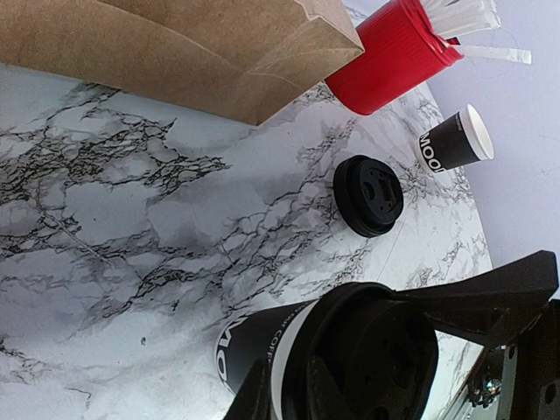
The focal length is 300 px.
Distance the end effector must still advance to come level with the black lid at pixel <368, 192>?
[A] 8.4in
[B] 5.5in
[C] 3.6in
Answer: A
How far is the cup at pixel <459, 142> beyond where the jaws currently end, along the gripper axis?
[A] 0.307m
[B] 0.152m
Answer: A
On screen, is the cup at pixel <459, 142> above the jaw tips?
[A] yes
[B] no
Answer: A
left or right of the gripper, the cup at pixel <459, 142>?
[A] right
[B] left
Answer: A
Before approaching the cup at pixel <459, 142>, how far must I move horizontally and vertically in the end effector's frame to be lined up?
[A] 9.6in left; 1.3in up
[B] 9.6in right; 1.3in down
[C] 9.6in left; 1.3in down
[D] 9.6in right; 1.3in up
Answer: D
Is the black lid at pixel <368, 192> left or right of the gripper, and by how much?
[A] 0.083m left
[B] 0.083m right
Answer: B
